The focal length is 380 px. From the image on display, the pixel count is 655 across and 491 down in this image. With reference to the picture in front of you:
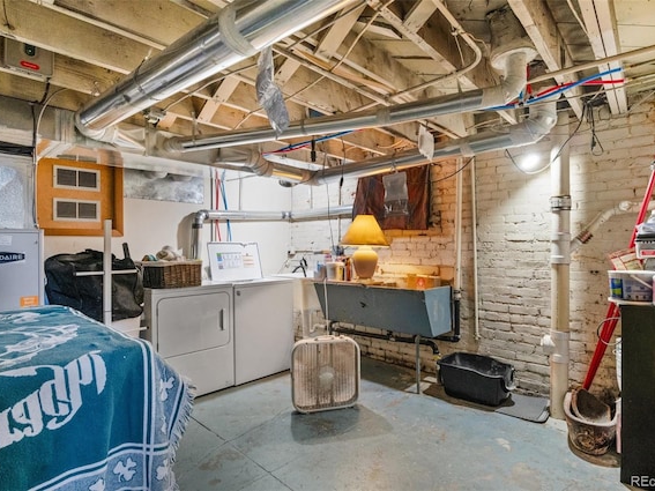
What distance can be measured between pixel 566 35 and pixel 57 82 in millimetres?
3005

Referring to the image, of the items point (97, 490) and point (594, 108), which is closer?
point (97, 490)

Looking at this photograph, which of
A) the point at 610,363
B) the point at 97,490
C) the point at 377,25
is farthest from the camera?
the point at 610,363

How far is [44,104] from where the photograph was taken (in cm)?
258

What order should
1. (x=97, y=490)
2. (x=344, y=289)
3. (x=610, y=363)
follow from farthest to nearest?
(x=344, y=289) → (x=610, y=363) → (x=97, y=490)

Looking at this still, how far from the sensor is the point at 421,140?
8.91ft

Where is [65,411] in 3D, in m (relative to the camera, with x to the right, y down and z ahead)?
(-0.77, 0.49, 1.13)

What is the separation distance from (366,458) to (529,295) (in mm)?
2023

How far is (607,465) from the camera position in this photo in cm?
233

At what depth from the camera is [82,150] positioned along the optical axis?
3042mm

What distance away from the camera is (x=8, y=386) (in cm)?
105

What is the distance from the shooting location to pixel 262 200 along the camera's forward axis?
528cm

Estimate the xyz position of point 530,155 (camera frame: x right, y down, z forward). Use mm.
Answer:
(1775, -786, 3275)

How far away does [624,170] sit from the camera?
2.87 meters

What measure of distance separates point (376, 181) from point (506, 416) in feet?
8.51

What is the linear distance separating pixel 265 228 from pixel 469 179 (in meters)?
2.78

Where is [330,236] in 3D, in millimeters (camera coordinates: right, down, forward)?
(50, -122, 5012)

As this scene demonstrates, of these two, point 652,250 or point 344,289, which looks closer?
point 652,250

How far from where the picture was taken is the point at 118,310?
322 cm

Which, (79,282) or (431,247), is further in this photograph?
(431,247)

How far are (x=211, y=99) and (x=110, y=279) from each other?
165cm

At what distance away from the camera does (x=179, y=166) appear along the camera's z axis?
140 inches

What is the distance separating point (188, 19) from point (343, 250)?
3085 millimetres
